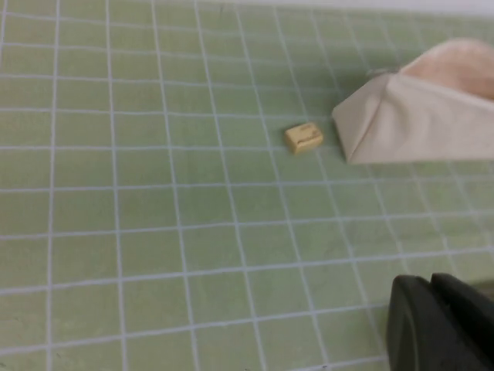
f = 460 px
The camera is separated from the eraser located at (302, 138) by 18 inches.
